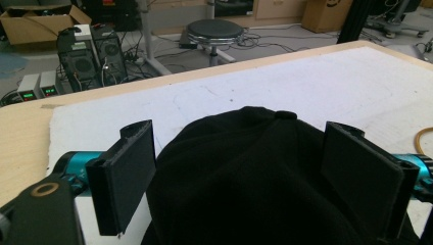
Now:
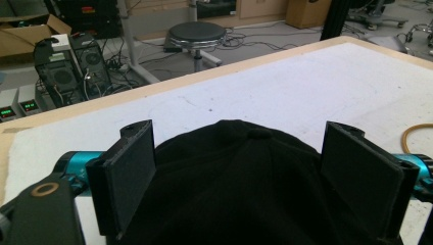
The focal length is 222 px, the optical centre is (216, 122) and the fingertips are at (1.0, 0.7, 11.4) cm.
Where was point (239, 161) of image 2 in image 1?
[269, 135]
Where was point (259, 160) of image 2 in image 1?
[287, 135]
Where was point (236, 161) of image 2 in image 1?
[266, 135]
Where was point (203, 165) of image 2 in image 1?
[235, 138]
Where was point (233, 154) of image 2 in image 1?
[262, 131]
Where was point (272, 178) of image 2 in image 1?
[298, 150]
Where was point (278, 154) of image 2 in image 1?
[303, 132]
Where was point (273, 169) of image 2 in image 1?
[298, 144]
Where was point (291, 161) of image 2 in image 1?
[315, 138]
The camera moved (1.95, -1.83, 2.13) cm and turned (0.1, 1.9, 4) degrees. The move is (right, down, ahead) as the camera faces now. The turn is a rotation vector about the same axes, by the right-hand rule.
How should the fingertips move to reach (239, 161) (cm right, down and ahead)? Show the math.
Match in image 1: (269, 135)
Lens distortion: small
Without the rotation = (269, 135) rotated by (-0.1, -1.9, -4) degrees = (262, 132)
Shift in y = 132 − 161 = -29 px
Pixels from centre = 132 − 122 = 10 px
Depth = (focal length × move down − pixels from centre × move ahead) / shift = (222 × (-1.83) − 10 × 2.13) / (-29) = (-406.26 − 21.3) / (-29) = -427.56 / (-29) = 14.7 cm
Right of the camera = (x − centre x) × depth / focal length = (239 − 216) × 14.7 / 222 = 1.5 cm
Down from the camera = (y − centre y) × depth / focal length = (161 − 122) × 14.7 / 222 = 2.6 cm
Offset = (right, down, depth) − fingertips = (1.5, 2.6, 14.7) − (1.0, 0.7, 11.4) = (0.5, 1.9, 3.3) cm
Would closing now pinch that exact spot? no
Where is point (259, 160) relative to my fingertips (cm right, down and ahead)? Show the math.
Match in image 1: (287, 135)
Lens distortion: small
Without the rotation = (287, 135) rotated by (-0.1, -1.9, -4) degrees = (280, 131)
Shift in y = 131 − 160 = -29 px
Pixels from centre = 131 − 122 = 9 px
Depth = (focal length × move down − pixels from centre × move ahead) / shift = (222 × (-1.83) − 9 × 2.13) / (-29) = (-406.26 − 19.17) / (-29) = -425.43 / (-29) = 14.7 cm
Right of the camera = (x − centre x) × depth / focal length = (259 − 216) × 14.7 / 222 = 2.8 cm
Down from the camera = (y − centre y) × depth / focal length = (160 − 122) × 14.7 / 222 = 2.5 cm
Offset = (right, down, depth) − fingertips = (2.8, 2.5, 14.7) − (1.0, 0.7, 11.4) = (1.8, 1.8, 3.3) cm
Would closing now pinch that exact spot? no
